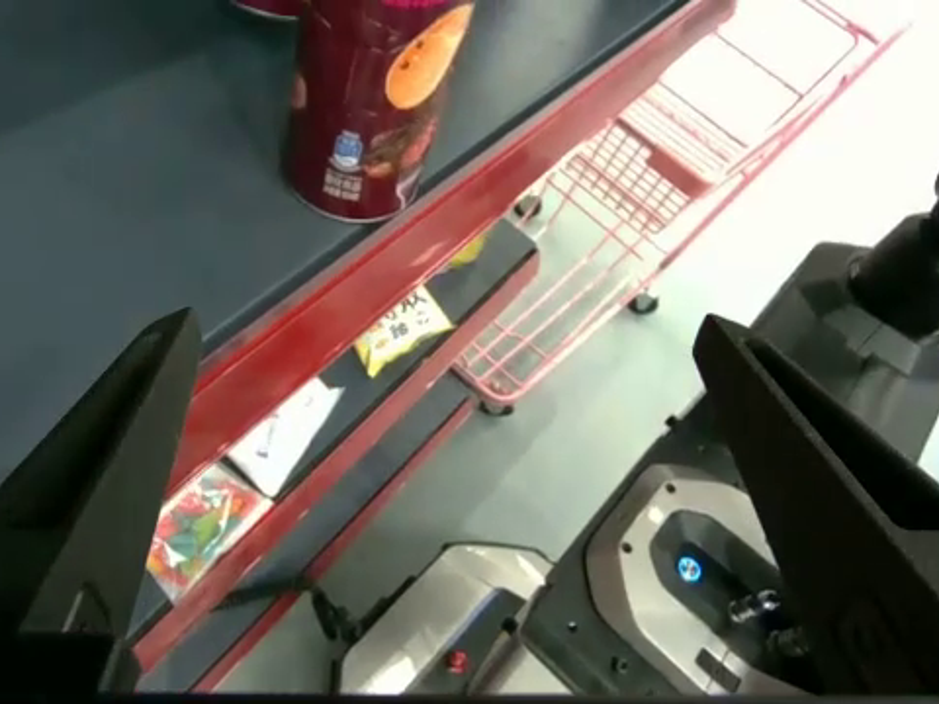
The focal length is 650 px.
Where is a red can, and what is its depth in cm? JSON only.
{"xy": [376, 49], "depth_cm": 22.8}
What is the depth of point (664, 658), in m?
0.38
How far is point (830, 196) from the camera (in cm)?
204.2
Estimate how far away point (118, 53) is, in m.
0.31
